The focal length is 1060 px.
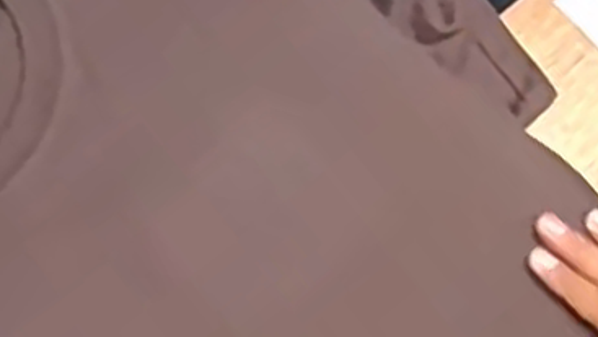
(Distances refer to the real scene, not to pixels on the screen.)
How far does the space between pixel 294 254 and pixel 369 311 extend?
0.168 ft

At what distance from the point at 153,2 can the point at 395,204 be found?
0.179 metres

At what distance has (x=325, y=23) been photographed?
1.941 feet

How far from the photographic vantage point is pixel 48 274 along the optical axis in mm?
572

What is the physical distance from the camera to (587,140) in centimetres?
70.9

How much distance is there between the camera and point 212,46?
0.602 m

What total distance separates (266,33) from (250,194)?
0.296ft

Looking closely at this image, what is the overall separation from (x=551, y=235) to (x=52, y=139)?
0.276m

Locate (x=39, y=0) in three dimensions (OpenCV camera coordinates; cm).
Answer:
(-14.7, -9.6, 62.7)

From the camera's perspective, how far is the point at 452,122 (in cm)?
58.3

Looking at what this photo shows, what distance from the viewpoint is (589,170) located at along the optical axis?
706mm

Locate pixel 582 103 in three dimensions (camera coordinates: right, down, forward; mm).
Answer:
(193, -44, 710)

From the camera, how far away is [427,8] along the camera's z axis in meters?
0.699

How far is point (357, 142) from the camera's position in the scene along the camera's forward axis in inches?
23.08

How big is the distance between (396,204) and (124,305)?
0.153 m

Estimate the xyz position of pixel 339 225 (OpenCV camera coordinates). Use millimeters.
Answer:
(23, 31, 584)

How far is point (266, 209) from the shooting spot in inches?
23.06
